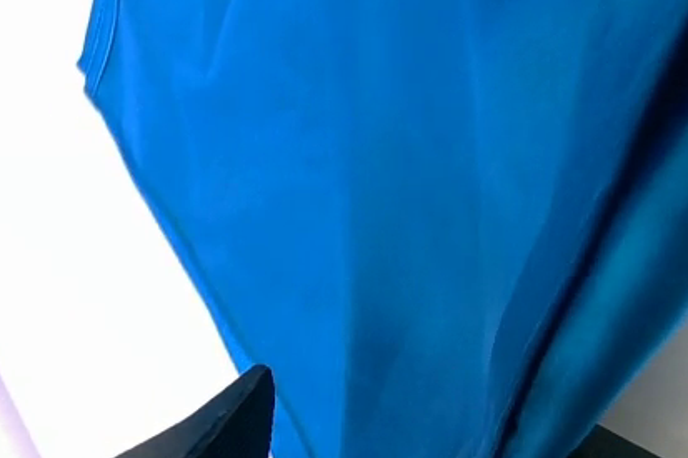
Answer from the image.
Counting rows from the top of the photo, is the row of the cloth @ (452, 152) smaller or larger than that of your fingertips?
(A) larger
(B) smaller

(B) smaller

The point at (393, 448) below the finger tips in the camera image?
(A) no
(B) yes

(B) yes

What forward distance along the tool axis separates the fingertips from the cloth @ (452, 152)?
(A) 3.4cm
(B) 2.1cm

(A) 3.4cm

